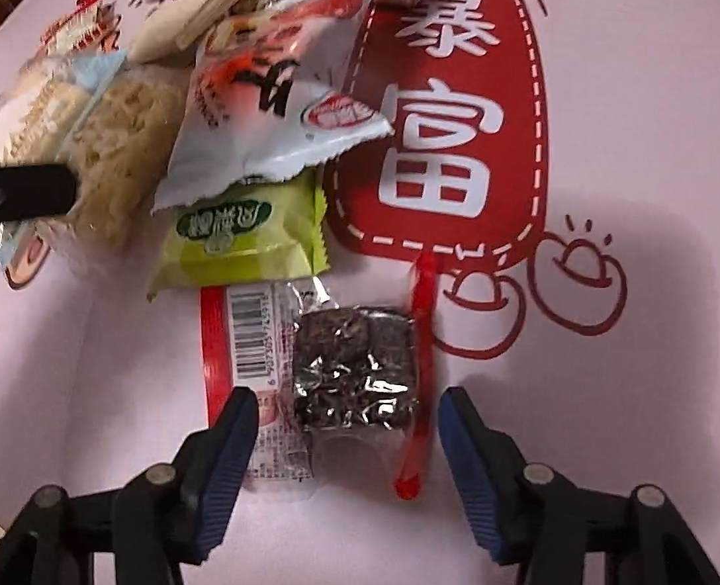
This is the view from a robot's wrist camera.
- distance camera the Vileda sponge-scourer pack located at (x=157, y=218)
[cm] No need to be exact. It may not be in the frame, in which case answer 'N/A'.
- N/A
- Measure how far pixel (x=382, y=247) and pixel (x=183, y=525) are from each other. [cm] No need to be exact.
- 11 cm or so.
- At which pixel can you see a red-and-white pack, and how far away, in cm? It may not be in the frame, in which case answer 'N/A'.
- (x=269, y=99), 11 cm
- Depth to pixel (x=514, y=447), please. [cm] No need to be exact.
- It's roughly 9 cm from the lens.
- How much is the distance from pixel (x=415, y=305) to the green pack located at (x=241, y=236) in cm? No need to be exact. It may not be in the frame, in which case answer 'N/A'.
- Straight line: 6 cm.
